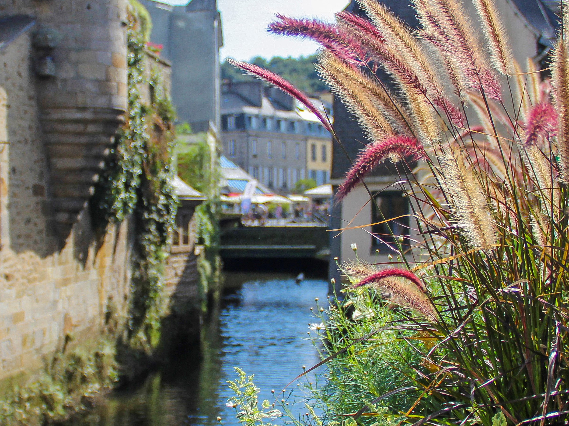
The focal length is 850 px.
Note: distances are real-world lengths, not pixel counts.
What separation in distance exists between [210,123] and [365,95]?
31173mm

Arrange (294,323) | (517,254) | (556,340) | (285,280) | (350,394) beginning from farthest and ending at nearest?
(285,280) > (294,323) > (350,394) > (517,254) > (556,340)

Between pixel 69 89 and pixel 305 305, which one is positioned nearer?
pixel 69 89

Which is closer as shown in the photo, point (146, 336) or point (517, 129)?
point (517, 129)

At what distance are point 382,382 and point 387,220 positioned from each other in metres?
0.53

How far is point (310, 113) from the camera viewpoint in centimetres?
273

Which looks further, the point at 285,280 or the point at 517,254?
the point at 285,280

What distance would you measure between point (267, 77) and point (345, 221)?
10.2 meters

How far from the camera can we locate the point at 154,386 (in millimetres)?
13605

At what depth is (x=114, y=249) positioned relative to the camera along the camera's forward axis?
1406 cm

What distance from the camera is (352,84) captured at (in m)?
2.55

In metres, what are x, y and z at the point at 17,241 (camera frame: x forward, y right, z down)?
(10.71, -3.44, 0.37)

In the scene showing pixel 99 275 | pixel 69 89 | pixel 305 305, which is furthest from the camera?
pixel 305 305

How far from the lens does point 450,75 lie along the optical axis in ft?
8.31

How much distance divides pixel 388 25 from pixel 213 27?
3403 centimetres

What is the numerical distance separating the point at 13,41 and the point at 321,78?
8.85 m

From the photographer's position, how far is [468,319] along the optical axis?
2288 mm

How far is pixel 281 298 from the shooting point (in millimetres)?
26624

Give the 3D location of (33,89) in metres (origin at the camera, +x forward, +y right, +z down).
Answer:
(11.14, -3.37, -1.67)

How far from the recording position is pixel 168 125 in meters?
15.8

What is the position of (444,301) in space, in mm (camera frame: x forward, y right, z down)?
(2776, 506, 280)

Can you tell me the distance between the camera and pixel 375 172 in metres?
13.5

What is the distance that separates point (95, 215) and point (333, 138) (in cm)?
1021
